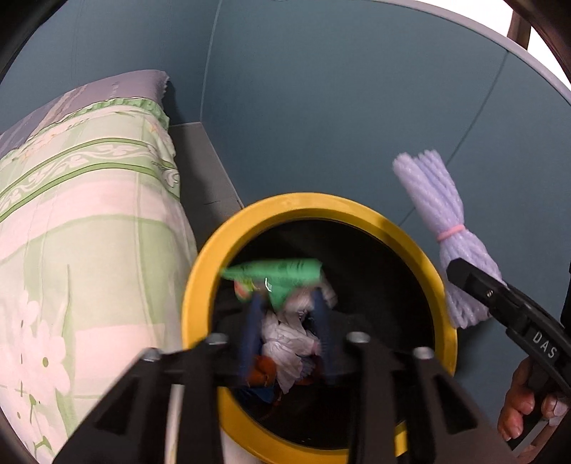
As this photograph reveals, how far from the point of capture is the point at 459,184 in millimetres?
224

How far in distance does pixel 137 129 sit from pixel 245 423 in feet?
1.506

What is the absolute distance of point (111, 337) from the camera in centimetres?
11.8

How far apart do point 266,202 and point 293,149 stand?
38.7 centimetres

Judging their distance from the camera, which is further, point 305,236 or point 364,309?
point 364,309

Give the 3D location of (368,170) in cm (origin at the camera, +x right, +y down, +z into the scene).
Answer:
(14.8, -12.9, 36.0)

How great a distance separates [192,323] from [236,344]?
0.071 metres

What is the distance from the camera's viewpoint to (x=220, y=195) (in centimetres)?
96.3

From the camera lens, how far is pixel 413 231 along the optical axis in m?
0.313

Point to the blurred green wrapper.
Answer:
(282,275)

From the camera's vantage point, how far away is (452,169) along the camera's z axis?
8.91 inches

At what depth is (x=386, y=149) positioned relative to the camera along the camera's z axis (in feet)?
1.028

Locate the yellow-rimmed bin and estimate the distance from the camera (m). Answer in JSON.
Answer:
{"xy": [200, 271], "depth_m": 0.152}

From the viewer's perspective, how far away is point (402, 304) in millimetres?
242

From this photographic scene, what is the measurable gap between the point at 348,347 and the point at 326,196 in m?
0.192

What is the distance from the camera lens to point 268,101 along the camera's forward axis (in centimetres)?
56.6

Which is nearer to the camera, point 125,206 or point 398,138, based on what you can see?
point 125,206

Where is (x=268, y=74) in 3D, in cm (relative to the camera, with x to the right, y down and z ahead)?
(-5.1, -50.9, 52.1)

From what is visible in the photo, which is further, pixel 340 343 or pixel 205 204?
pixel 205 204
